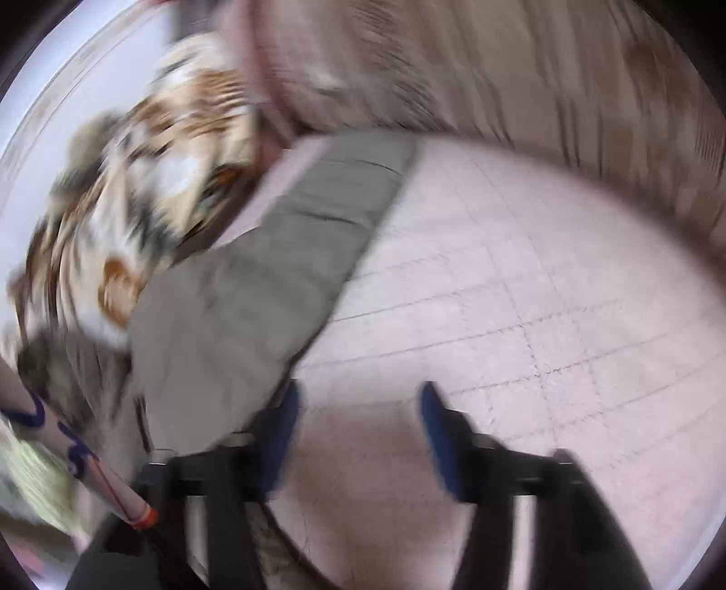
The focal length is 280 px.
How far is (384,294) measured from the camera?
0.199 m

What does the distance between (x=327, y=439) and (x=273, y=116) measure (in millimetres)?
474

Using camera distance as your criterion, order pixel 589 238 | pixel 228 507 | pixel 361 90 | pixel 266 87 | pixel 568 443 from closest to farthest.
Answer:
pixel 228 507 → pixel 568 443 → pixel 589 238 → pixel 361 90 → pixel 266 87

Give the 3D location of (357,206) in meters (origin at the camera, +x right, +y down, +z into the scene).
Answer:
(-0.001, -0.089, 0.224)

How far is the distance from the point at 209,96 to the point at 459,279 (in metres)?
0.434

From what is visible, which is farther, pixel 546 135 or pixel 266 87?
pixel 266 87

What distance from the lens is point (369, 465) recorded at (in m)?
0.153

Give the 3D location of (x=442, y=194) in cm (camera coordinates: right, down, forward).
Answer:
(7.1, -9.9, 21.4)

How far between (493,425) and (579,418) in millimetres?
51

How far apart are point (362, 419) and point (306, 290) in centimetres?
9.8

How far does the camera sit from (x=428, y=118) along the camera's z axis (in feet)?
0.834

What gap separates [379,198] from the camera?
0.732ft

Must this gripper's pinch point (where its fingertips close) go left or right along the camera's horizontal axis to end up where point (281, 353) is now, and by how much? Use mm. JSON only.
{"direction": "left", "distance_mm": 53}

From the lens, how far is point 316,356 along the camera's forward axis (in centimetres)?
20.4

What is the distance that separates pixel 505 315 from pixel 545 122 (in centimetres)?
17.6

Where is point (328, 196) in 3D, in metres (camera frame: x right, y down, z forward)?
(-0.028, -0.106, 0.240)

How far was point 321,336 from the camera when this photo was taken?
20.9 centimetres

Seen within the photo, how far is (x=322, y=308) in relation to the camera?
0.200 metres

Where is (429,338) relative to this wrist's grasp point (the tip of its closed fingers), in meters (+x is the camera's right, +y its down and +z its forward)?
(0.043, -0.020, 0.041)

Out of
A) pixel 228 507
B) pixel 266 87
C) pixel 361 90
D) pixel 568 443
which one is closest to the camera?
pixel 228 507

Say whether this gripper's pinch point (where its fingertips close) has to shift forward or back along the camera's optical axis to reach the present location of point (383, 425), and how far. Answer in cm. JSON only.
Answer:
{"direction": "forward", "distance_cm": 3.1}

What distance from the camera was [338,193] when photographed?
23.6cm

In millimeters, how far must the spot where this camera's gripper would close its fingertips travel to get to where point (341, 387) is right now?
59

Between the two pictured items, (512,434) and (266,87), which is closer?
(512,434)

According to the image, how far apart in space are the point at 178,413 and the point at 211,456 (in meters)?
0.126

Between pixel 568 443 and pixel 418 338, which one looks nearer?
pixel 568 443

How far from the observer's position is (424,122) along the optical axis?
263mm
